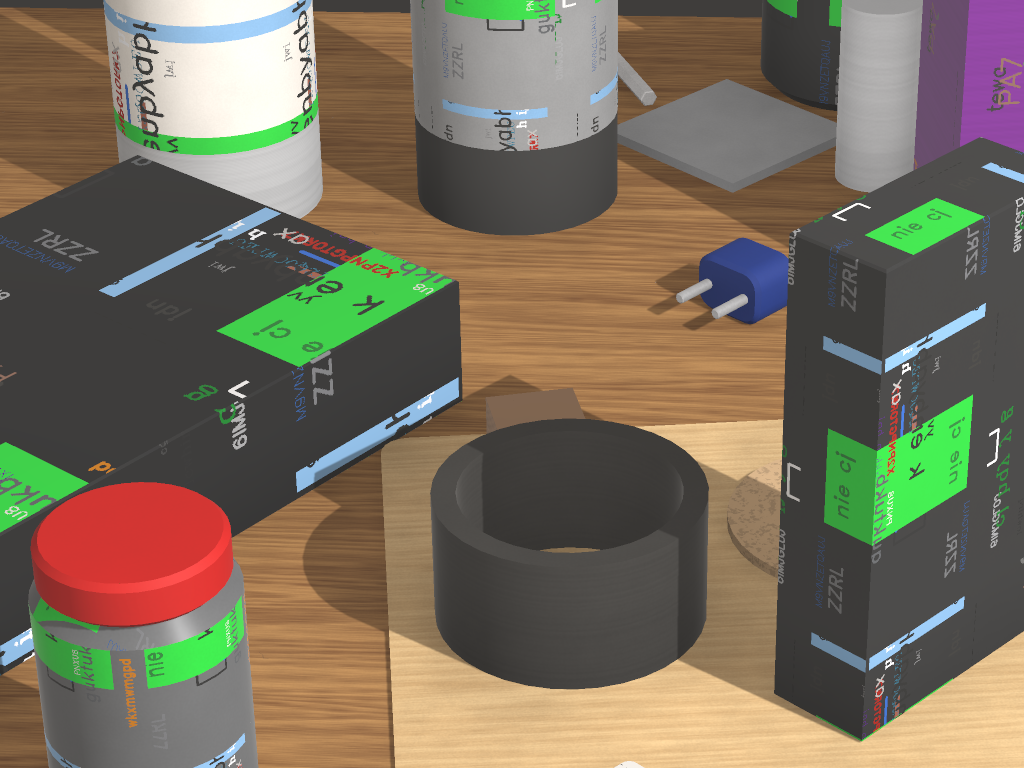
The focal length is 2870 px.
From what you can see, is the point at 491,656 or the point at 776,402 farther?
the point at 776,402

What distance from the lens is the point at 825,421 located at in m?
0.87

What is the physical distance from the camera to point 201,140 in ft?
3.96

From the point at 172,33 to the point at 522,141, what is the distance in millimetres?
152

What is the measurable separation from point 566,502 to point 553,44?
0.26 metres

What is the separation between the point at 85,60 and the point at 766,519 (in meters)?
0.52

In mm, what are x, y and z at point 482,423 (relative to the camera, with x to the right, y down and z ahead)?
(-11, 15, 1093)

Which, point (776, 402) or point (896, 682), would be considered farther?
point (776, 402)

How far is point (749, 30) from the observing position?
1.41 metres

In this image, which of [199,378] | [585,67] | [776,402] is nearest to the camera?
[199,378]

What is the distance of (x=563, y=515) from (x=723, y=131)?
0.34 metres

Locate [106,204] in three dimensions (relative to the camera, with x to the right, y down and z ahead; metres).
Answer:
(-0.161, -0.071, 1.141)

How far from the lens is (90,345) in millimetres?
1042

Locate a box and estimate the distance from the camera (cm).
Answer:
(903, 440), 86.7 cm

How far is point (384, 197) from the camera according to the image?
4.138ft

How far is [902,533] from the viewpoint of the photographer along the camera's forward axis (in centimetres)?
88.6

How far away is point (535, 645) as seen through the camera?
3.066 ft

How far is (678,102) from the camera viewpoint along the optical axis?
4.366 feet

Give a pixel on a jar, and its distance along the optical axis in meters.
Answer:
(141, 632), 0.820 meters
